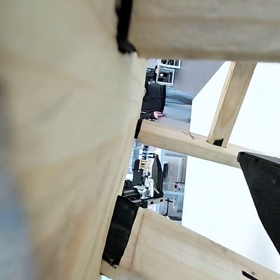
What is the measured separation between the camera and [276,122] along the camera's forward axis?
0.259m

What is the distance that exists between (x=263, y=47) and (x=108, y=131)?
0.143 feet

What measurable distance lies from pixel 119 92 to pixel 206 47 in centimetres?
2.5

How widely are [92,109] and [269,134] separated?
0.309 metres

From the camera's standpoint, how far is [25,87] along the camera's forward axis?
0.034m

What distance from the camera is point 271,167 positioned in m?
0.069

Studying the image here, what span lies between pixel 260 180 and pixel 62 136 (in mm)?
80

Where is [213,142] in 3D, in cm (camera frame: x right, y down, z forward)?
(5.8, 0.2, 13.7)

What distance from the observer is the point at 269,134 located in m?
0.270

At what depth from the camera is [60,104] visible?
3.7cm

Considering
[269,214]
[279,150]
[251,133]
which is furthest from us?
[251,133]

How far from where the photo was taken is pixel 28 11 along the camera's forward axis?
0.033m

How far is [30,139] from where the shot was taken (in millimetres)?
39

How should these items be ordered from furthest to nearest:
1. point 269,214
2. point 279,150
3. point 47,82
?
point 279,150, point 269,214, point 47,82

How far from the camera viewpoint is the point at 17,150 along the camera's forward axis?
3.6cm

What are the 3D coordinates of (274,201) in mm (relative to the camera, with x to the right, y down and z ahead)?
(52, 24, 65)

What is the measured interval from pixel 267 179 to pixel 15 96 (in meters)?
0.087

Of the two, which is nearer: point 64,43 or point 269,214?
point 64,43

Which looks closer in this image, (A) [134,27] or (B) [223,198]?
(A) [134,27]

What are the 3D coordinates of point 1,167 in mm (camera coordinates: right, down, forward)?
(-25, 5, 33)

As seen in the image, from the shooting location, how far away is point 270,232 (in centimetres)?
6.6

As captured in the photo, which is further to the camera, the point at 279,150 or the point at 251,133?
the point at 251,133
